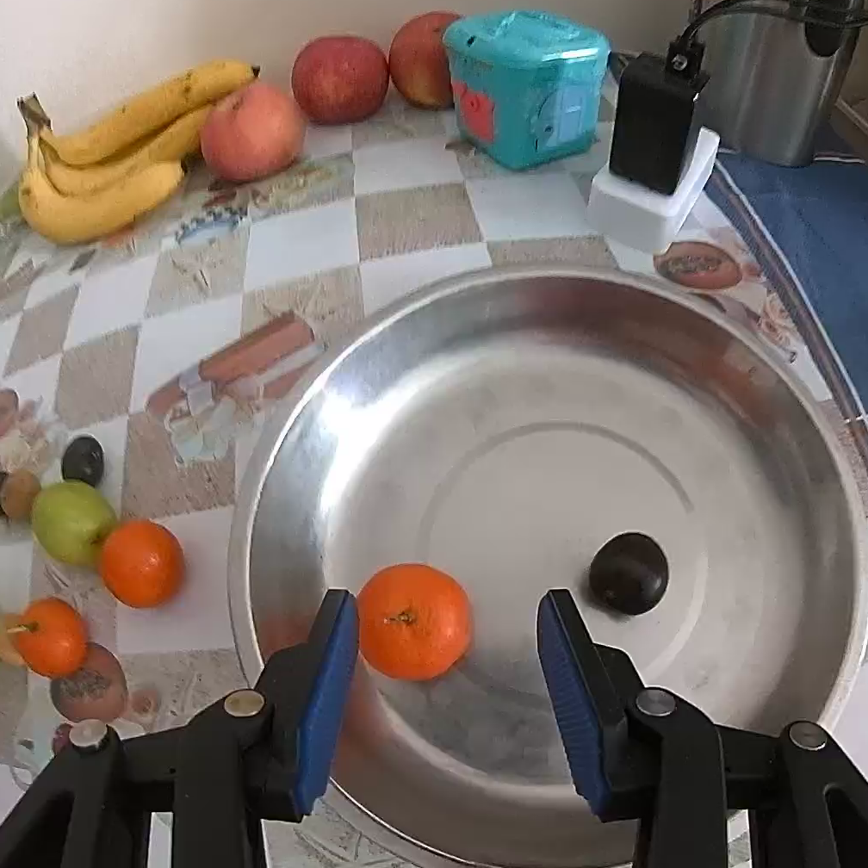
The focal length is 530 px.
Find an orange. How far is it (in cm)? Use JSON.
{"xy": [413, 619], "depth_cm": 15.9}
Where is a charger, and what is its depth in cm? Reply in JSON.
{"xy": [657, 135], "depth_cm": 19.9}
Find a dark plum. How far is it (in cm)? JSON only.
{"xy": [629, 570], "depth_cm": 16.9}
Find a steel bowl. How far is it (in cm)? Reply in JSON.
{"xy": [773, 411], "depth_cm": 18.5}
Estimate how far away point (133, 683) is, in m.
0.188
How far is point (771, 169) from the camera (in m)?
0.282
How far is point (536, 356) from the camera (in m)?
0.224
